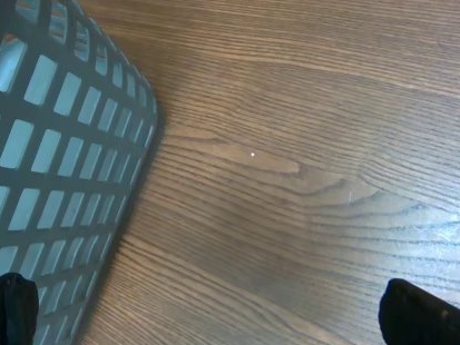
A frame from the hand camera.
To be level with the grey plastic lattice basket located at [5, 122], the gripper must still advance 0.10 meters.
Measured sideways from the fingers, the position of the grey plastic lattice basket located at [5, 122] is 0.10 meters to the left.
